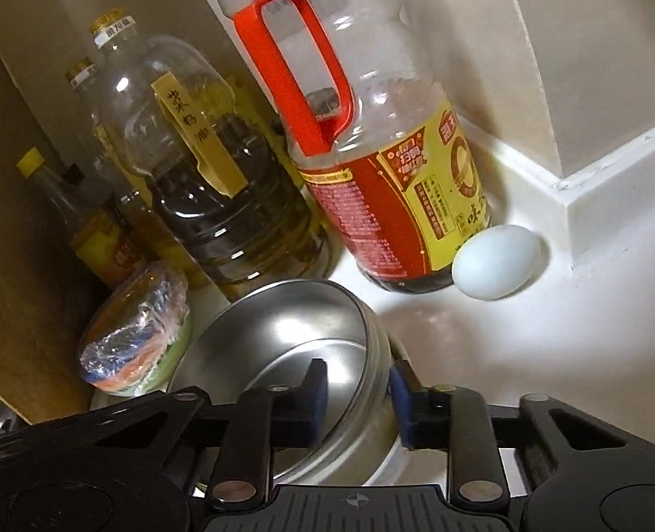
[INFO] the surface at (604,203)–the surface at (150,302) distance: 34.3 centimeters
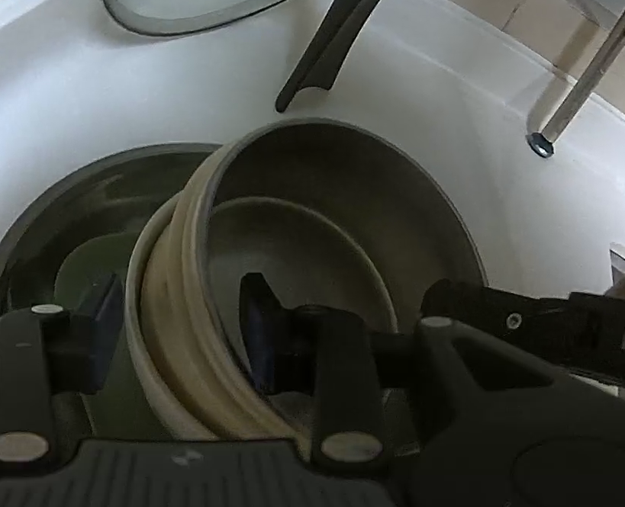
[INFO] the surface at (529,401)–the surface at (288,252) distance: 13.2 centimeters
